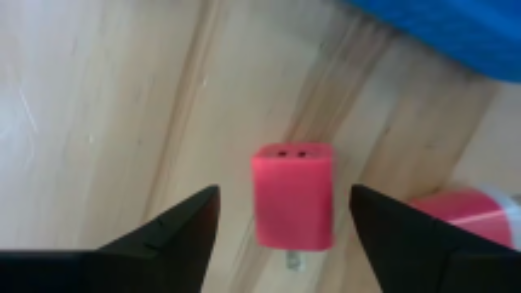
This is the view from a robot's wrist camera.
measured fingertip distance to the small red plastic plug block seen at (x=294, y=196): 0.6 centimetres.
